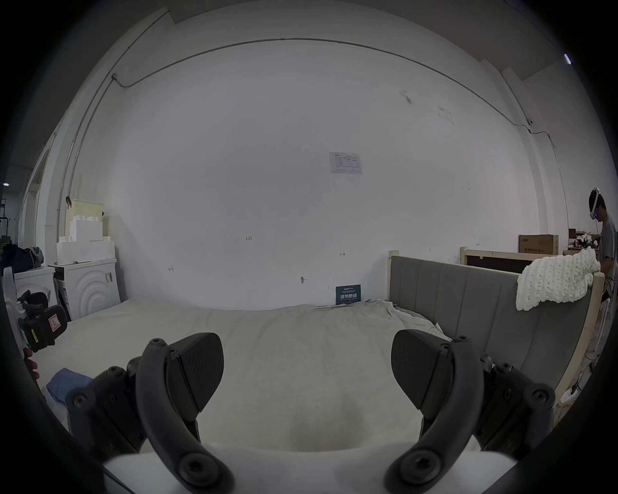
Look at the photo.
**Distance from camera to pixel (305,244): does it exceed 60 centimeters? (yes/no)**
Yes.

**Distance from camera to pixel (222,312): does it exceed 54 centimeters? (yes/no)**
Yes.

**Distance from camera to pixel (334,88): does it exceed 80 centimeters? (yes/no)**
Yes.

**Distance from camera to pixel (451,178): does it exceed 89 centimeters? (yes/no)**
Yes.

**Distance from camera to pixel (395,212): does it exceed 70 centimeters? (yes/no)**
Yes.

**Distance from camera to pixel (219,180): does it exceed 46 centimeters? (yes/no)**
Yes.

